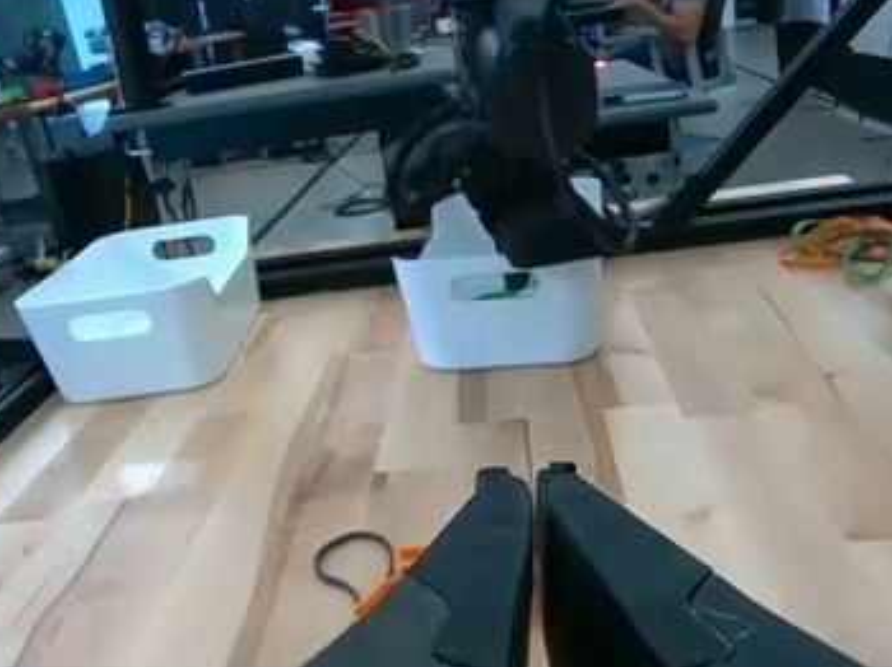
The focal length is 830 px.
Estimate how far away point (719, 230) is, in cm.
73.3
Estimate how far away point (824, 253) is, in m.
0.66
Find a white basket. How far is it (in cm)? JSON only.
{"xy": [136, 316], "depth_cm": 56.9}
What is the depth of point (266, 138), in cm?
106.7
